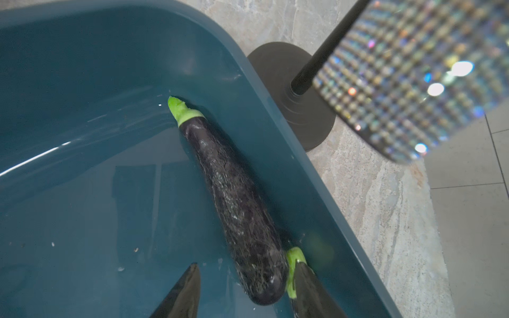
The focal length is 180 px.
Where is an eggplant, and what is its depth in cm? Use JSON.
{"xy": [255, 246], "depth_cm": 11.2}
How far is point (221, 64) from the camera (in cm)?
10.7
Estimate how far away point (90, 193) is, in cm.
13.1
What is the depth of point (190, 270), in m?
0.082
